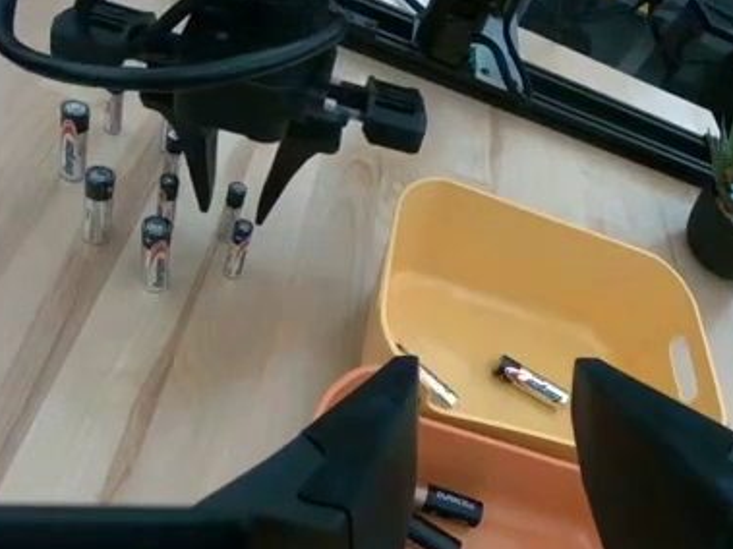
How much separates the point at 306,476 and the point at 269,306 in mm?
309

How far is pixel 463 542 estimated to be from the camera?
0.313m

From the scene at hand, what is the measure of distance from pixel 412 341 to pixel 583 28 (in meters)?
2.111

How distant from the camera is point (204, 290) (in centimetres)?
36.3

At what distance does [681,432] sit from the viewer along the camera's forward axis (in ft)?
0.235

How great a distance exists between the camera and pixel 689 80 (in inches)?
83.62

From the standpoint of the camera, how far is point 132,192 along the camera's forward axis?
0.390 meters

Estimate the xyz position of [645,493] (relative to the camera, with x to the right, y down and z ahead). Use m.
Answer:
(0.034, 0.027, 0.074)

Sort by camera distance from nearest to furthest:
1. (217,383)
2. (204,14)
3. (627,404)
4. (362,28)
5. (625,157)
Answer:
(627,404) → (204,14) → (217,383) → (362,28) → (625,157)

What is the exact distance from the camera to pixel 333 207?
17.14 inches

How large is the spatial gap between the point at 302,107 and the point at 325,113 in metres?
0.023

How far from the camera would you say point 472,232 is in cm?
39.0

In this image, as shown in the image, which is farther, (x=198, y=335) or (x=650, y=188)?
(x=650, y=188)

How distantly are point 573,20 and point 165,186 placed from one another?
2121 millimetres

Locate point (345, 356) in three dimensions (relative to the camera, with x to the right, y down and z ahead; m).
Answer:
(-0.011, 0.047, 0.364)

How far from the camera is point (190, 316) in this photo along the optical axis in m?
0.351

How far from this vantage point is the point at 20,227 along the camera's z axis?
353 millimetres

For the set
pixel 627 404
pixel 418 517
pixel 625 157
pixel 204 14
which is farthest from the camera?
pixel 625 157

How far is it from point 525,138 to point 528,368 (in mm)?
266

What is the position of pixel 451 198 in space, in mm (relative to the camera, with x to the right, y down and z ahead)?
(52, -46, 373)

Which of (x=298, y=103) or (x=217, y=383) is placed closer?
(x=298, y=103)

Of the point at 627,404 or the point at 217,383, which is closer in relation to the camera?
the point at 627,404

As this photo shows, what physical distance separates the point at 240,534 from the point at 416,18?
0.600 m
